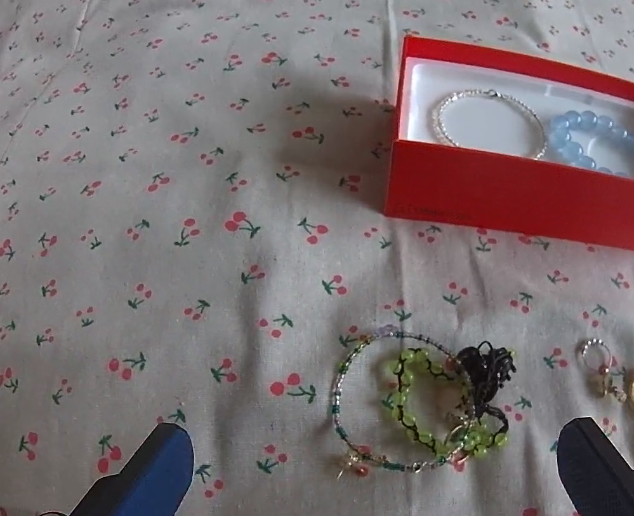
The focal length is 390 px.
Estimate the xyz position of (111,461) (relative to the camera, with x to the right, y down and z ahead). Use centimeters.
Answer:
(-9.5, 8.8, 18.1)

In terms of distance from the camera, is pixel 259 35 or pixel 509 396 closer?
pixel 509 396

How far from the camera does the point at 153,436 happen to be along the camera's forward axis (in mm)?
99

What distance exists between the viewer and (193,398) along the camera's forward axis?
19.5 centimetres

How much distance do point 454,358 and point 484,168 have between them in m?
0.089

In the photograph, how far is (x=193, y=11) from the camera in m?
0.370

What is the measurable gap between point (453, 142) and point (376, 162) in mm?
52

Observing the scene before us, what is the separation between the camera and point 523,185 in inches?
8.22

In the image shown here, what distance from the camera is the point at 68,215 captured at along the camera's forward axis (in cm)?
25.5

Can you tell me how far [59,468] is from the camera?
0.179m

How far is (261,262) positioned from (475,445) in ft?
0.426

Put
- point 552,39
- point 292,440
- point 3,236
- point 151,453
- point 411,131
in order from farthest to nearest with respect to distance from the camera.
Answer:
point 552,39, point 3,236, point 411,131, point 292,440, point 151,453

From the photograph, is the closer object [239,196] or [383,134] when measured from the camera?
[239,196]

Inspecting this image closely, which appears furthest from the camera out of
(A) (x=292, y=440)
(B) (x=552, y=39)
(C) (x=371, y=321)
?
(B) (x=552, y=39)

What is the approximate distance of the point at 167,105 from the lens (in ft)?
0.998

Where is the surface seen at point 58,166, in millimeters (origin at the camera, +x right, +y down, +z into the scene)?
(-179, -64, 282)

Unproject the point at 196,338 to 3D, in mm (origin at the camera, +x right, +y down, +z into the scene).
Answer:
(-56, 36, 208)

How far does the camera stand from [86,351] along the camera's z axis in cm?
20.8

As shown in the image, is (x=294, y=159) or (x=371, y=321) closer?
(x=371, y=321)

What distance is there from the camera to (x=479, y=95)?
248 mm

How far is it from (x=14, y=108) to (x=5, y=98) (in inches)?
1.40

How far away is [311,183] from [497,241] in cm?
10.6

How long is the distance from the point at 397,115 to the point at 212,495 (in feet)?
0.623
